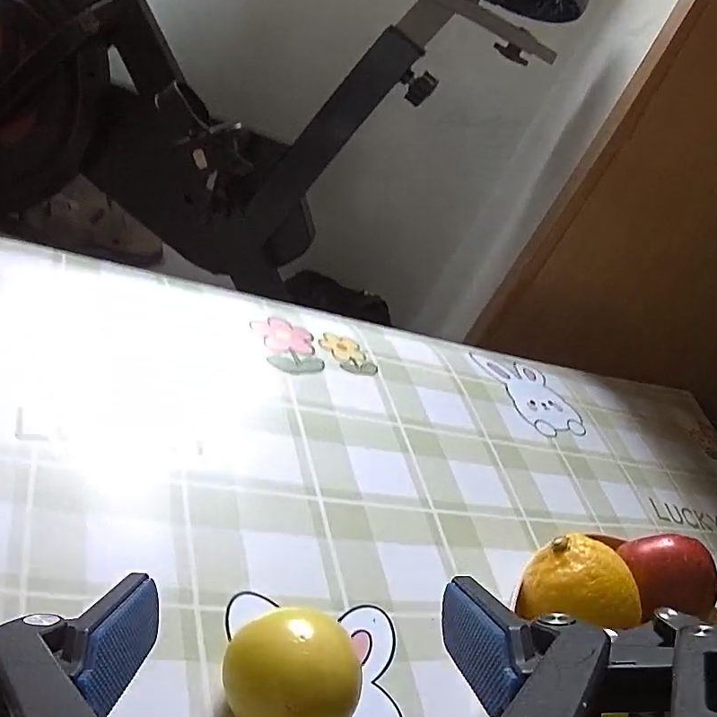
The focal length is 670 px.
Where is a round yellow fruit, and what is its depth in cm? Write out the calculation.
Location: (290, 668)
Opposite edges: (229, 707), (353, 645)
Size in the image = sqrt((353 - 229)^2 + (707 - 645)^2) = 139 px
True size ≈ 4.4 cm
Depth = focal length * true size / size in the image = 670 * 4.4 / 139 = 21.2 cm
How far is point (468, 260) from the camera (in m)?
1.116
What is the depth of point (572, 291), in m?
0.612
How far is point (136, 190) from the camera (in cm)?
102.4
